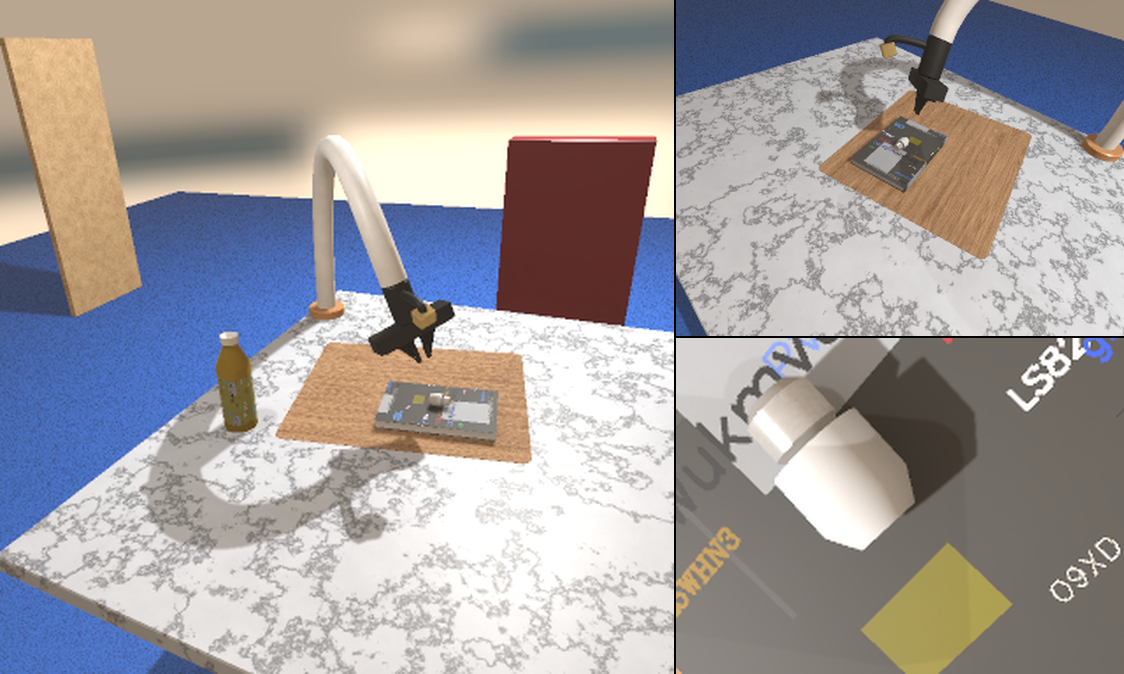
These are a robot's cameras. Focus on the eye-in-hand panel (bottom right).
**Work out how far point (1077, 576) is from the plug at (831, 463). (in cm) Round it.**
6 cm

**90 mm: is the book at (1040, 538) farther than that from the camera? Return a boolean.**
true

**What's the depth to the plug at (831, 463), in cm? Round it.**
17 cm

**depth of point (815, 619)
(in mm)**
203 mm

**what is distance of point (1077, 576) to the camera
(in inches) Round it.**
7 in

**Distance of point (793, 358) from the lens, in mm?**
192 mm

